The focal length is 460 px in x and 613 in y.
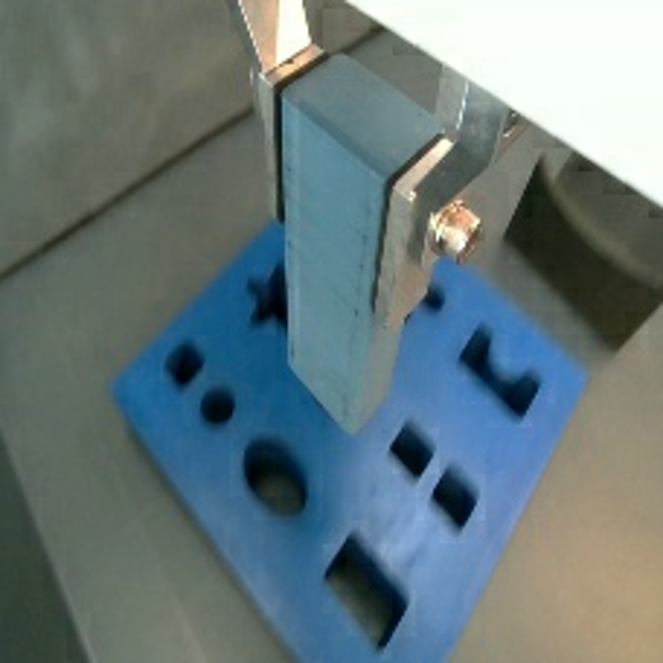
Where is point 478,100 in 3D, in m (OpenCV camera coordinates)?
(0.031, -0.037, 0.098)

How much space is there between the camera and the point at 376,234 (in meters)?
0.121

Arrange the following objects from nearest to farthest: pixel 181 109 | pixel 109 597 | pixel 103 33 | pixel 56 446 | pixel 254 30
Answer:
pixel 254 30 < pixel 109 597 < pixel 56 446 < pixel 103 33 < pixel 181 109

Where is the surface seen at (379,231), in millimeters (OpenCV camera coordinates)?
(13, -20, 120)

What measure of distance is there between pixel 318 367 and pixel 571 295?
0.294 m

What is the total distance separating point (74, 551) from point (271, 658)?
13.9 cm

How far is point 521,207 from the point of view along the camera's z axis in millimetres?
392

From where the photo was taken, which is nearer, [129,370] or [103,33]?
[129,370]

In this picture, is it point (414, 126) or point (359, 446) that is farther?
point (359, 446)

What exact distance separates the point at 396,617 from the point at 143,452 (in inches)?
7.45

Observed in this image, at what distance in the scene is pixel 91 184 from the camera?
0.388 meters

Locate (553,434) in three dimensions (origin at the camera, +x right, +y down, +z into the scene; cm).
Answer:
(14.1, 4.9, 29.3)

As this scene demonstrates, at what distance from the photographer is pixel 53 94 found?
1.192 ft

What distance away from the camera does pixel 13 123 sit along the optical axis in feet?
1.152

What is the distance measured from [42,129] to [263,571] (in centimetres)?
32.1

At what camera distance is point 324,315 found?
160 millimetres

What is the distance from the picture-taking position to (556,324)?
0.387 meters

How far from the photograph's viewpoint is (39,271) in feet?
1.212

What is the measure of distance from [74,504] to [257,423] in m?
0.137

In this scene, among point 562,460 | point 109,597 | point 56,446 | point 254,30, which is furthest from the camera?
point 562,460

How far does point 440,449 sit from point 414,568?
0.057 meters

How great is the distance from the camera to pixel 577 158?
43.2 centimetres

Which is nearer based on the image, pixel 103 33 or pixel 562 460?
pixel 562 460
